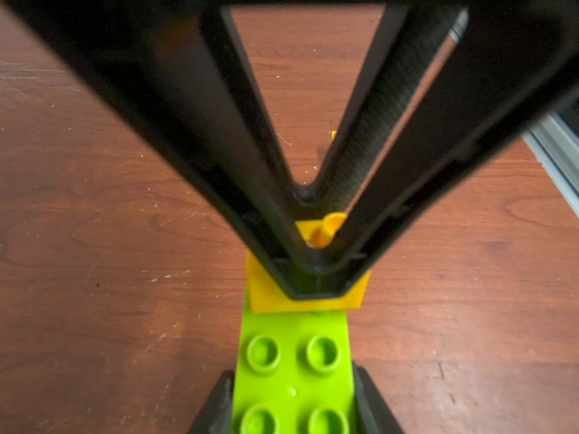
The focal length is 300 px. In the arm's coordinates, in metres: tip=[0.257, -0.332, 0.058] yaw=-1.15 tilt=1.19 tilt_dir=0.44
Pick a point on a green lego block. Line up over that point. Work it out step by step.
Green lego block: pixel (294, 399)
Where the gripper would land: (295, 377)
Gap right in the image ≈ 0.000 m
Gap up in the image ≈ -0.007 m
Image right, in the arm's axes = (cos(yaw), sin(yaw)) = (cos(-1.15), sin(-1.15)) = (0.408, -0.913)
Image up, in the arm's axes = (-sin(yaw), cos(yaw)) = (0.913, 0.408)
Move = gap right × image right + gap up × image up = 0.000 × (0.408, -0.913) + (-0.007) × (0.913, 0.408) = (-0.006, -0.003) m
Goal = tip + move = (0.257, -0.332) + (-0.006, -0.003) = (0.251, -0.335) m
Distance to move = √((-0.006)² + (-0.003)²) = 0.007 m
Lined up before the move (within 0.02 m)? 0.007 < 0.02, so yes
